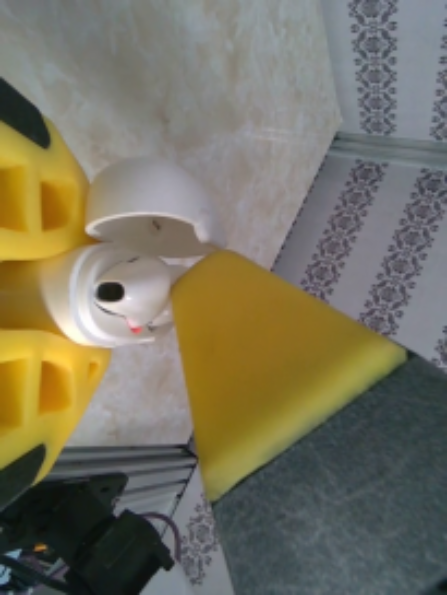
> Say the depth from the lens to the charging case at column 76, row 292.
0.065 meters.
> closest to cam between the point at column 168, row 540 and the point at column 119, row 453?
The point at column 119, row 453.
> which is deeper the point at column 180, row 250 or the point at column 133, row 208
The point at column 180, row 250.
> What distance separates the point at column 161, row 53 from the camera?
0.346 meters.
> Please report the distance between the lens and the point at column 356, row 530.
0.041 meters.
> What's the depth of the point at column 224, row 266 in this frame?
0.069 meters.
